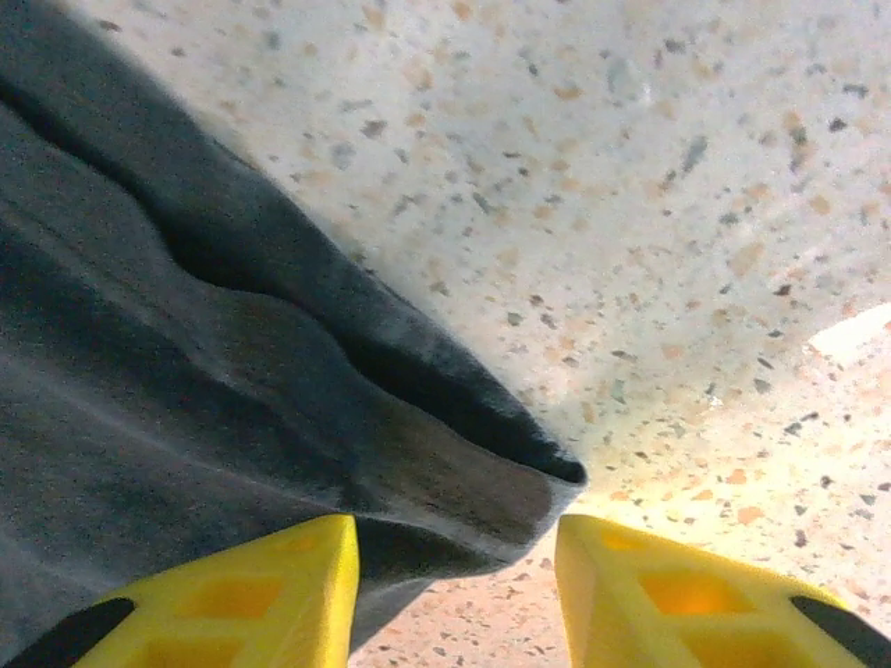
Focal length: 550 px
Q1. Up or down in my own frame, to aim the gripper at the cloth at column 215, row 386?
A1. up

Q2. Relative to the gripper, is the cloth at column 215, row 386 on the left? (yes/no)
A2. yes

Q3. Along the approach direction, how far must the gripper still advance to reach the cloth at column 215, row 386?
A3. 16 mm

